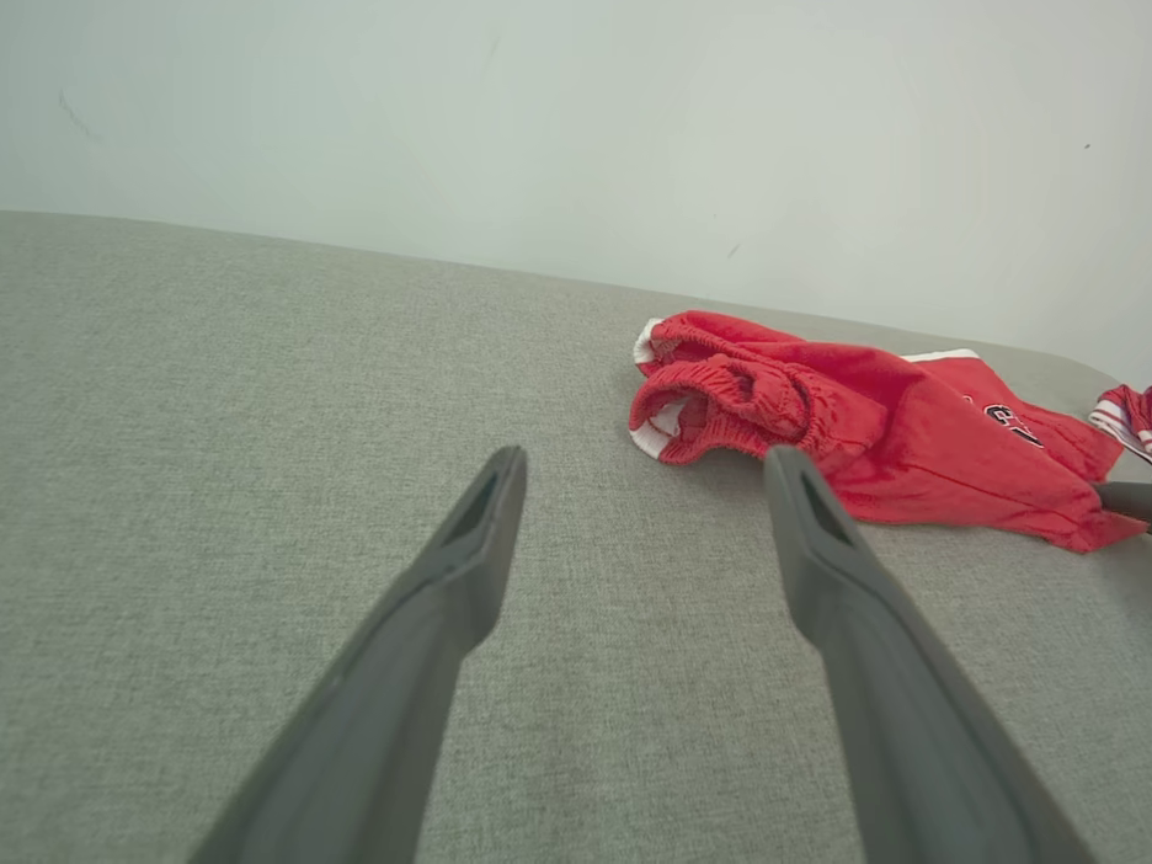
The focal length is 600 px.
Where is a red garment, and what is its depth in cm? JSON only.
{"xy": [931, 449], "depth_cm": 26.1}
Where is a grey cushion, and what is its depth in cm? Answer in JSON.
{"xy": [181, 416], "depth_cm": 21.9}
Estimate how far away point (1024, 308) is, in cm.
77.5
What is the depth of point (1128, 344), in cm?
85.4
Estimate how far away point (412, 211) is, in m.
0.538
